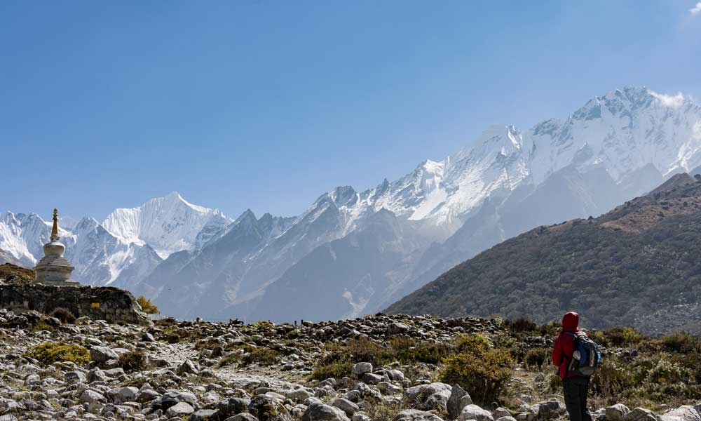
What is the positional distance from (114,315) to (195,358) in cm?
1048

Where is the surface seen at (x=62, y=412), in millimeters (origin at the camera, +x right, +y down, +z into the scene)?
(-4950, 3467, 10852)

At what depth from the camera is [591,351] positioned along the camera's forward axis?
9836 mm

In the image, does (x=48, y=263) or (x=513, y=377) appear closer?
(x=513, y=377)

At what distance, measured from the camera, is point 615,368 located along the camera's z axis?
50.1 feet

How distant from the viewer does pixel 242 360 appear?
1825 centimetres

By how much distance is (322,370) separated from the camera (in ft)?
49.6

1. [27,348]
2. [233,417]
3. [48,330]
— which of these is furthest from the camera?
[48,330]

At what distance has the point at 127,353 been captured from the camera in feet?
53.9

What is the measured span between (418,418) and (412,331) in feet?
43.7

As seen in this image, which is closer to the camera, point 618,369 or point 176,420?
point 176,420

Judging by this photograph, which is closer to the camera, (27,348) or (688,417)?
(688,417)

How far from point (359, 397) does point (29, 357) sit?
9.42 m

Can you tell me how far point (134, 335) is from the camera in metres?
22.9

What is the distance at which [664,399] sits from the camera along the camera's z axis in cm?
1277

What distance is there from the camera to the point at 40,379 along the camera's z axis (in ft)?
45.2

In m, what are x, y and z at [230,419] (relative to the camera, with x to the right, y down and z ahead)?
(-1.85, 3.24, 9.77)

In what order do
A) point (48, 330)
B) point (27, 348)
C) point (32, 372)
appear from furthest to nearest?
1. point (48, 330)
2. point (27, 348)
3. point (32, 372)

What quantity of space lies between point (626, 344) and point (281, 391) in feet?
46.1

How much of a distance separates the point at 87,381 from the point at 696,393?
12972 mm

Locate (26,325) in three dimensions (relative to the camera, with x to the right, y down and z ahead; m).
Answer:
(-11.47, 4.06, 22.36)

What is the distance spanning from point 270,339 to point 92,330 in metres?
6.75

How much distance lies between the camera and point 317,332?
23391 mm
